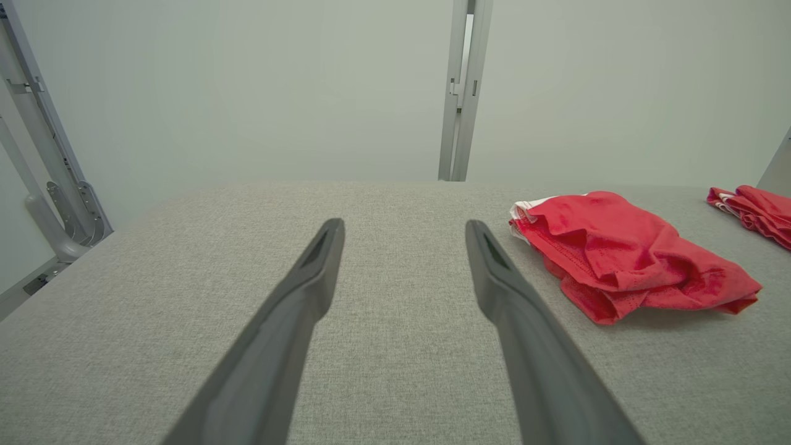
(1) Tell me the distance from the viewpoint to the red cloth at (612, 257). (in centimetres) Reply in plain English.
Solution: Looks like 25.8 cm.
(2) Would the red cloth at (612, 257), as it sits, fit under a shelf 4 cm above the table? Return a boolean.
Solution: false
